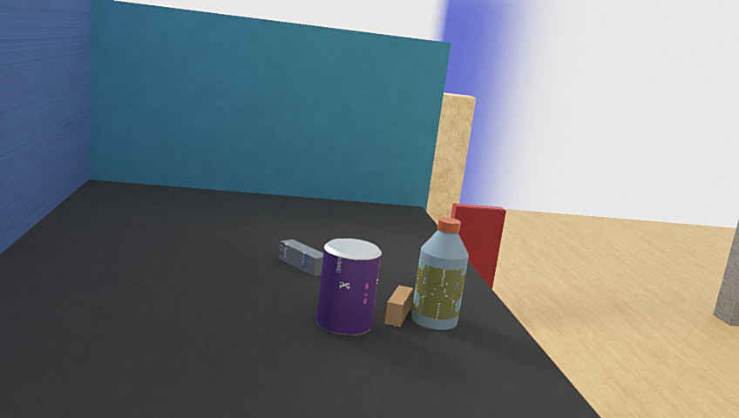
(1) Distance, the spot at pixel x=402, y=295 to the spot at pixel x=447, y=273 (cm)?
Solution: 7.6
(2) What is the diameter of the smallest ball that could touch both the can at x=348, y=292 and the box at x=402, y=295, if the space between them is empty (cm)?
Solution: 2.0
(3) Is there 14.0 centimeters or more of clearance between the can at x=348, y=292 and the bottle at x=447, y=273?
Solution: nope
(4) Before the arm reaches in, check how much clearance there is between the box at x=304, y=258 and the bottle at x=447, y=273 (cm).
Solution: 17.5
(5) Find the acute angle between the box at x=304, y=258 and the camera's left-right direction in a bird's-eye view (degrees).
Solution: 44
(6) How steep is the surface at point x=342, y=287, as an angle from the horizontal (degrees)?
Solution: 90
